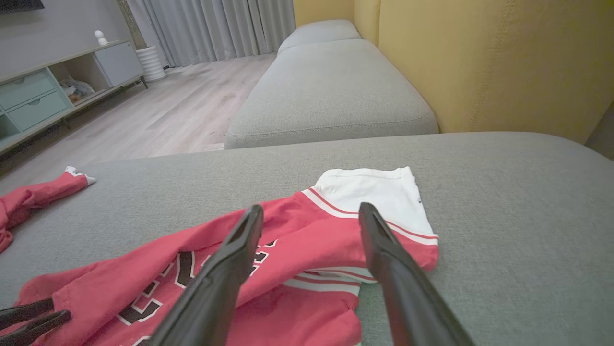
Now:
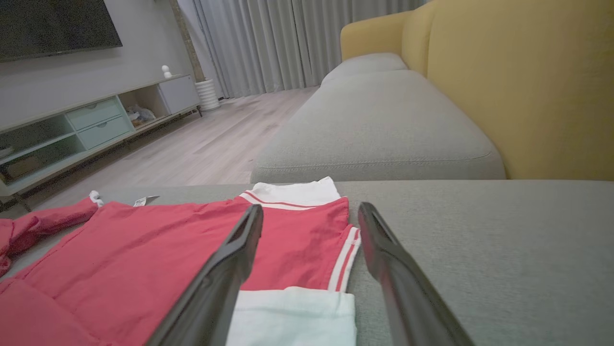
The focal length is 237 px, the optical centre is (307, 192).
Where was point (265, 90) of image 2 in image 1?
[215, 57]
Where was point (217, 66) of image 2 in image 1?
[158, 30]
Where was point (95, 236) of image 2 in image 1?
[96, 201]
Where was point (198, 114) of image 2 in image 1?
[143, 86]
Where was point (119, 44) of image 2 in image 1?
[39, 6]
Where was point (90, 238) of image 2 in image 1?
[92, 203]
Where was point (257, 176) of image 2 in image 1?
[232, 143]
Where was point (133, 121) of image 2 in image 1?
[70, 96]
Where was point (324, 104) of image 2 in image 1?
[285, 73]
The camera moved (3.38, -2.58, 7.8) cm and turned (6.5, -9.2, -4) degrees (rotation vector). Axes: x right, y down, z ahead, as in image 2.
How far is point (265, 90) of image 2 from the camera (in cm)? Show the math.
Match in image 1: (215, 57)
Lens distortion: small
With the camera's turn undone = (215, 57) rotated by (-6.5, 9.2, 4) degrees = (268, 91)
Disparity in x = 268 − 265 = 3 px, too small to triangulate
Depth ≈ 373.4 cm
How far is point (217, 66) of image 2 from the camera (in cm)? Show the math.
Match in image 1: (158, 30)
Lens distortion: small
With the camera's turn undone = (158, 30) rotated by (-6.5, 9.2, 4) degrees = (223, 70)
Disparity in x = 223 − 217 = 6 px, too small to triangulate
Depth ≈ 367.3 cm
